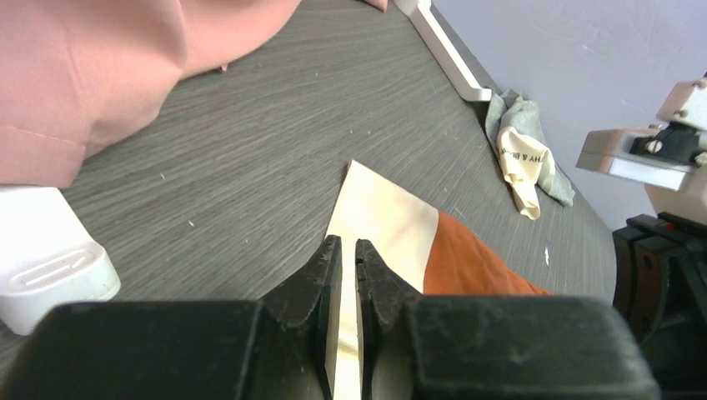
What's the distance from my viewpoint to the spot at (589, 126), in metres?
Close to 0.592 metres.
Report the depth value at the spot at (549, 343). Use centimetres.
3.2 centimetres.
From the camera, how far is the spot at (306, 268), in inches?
Depth: 4.2 inches.
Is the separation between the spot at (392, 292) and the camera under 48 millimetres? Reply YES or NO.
NO
